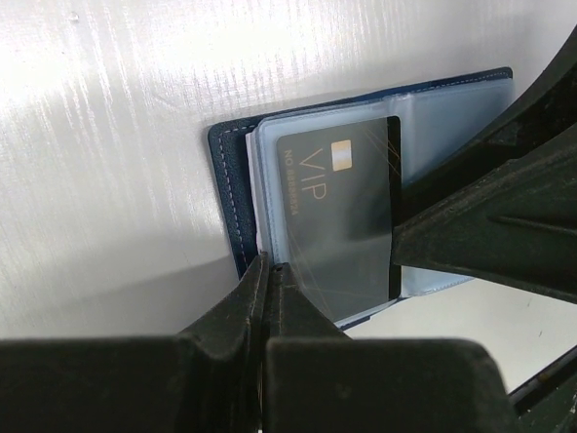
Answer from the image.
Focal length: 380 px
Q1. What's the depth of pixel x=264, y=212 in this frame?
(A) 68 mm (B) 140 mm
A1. B

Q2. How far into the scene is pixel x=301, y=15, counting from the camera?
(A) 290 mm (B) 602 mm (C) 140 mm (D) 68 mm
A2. C

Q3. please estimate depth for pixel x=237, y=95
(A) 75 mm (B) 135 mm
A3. B

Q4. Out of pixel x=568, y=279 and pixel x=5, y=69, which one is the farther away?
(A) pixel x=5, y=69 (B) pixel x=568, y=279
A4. B

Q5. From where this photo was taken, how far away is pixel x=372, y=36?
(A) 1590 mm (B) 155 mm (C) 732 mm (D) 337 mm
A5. B

